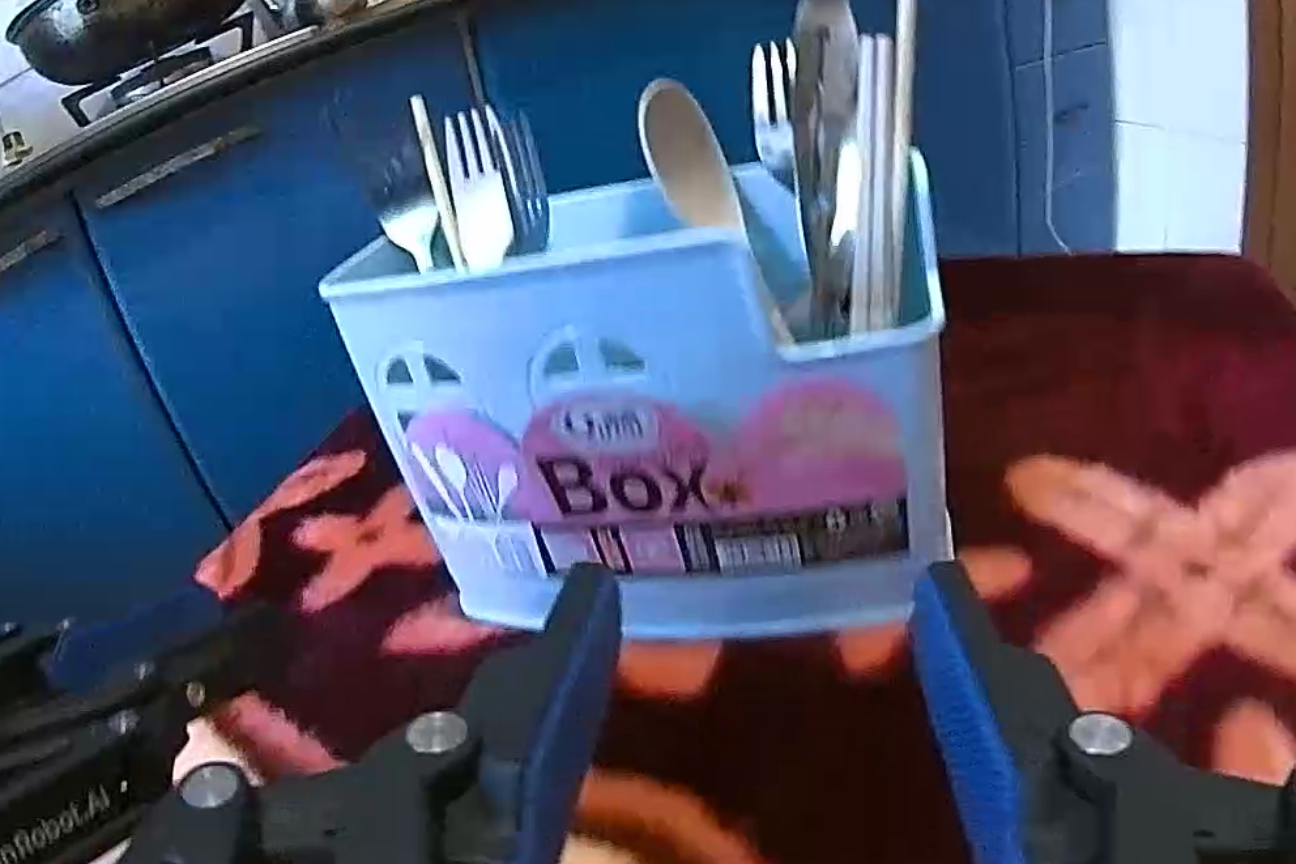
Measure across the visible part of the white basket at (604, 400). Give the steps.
Actual size ≈ 15.6 cm
Edge pixels: (616, 185), (676, 637)
Apparent size = √((676 - 616)² + (637 - 185)²) = 456 px
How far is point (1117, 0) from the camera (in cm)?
134.3
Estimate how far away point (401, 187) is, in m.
0.268
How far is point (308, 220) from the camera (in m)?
0.604
